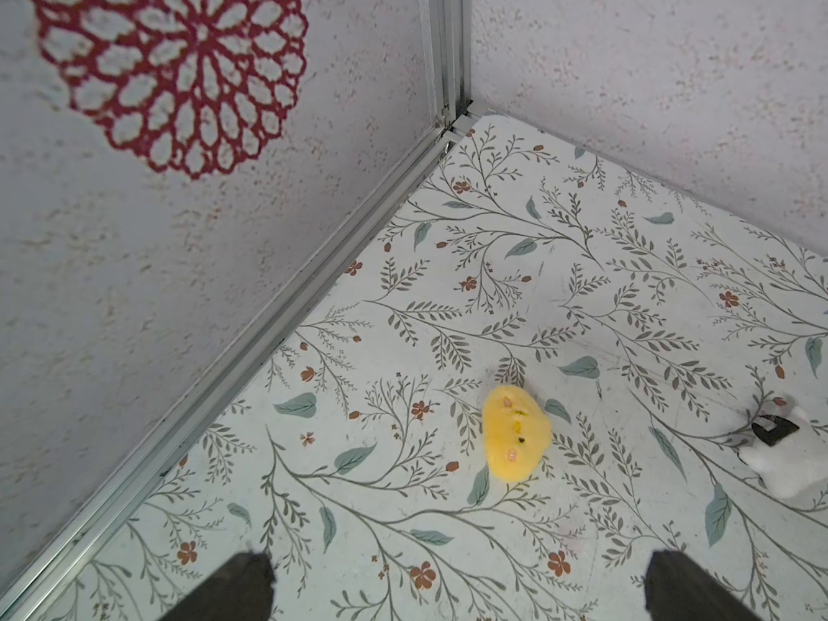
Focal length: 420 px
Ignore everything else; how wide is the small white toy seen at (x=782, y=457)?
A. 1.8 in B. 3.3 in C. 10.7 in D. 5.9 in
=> A.
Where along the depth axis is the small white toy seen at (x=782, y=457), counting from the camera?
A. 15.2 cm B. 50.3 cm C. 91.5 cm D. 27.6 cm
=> D.
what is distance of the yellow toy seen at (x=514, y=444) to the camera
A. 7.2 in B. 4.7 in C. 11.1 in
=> C.
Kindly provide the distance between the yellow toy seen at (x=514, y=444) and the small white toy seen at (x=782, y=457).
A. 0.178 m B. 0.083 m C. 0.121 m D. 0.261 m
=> A.
